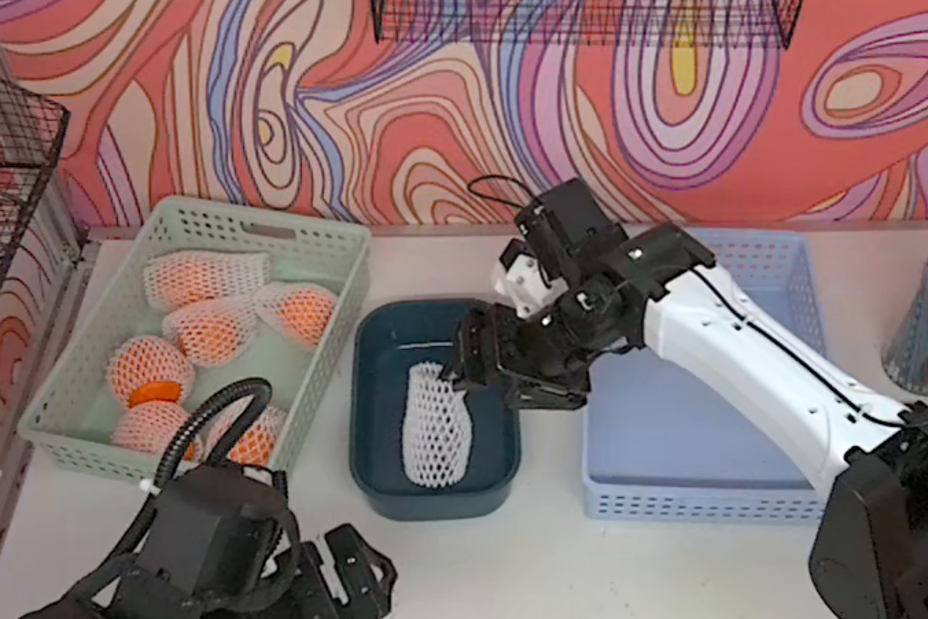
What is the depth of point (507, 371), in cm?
81.4
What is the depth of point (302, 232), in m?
1.136
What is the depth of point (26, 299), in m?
1.178
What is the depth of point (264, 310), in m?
1.093
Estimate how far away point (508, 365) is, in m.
0.819
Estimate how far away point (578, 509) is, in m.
0.980
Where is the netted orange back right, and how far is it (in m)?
(301, 310), 1.071 m
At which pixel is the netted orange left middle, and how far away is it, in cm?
(144, 358), 101.0 cm
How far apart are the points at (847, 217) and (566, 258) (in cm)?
63.2
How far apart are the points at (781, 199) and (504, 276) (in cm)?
50.0
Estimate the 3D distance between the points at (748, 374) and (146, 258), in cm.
74.1
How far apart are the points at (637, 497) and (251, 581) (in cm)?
45.6
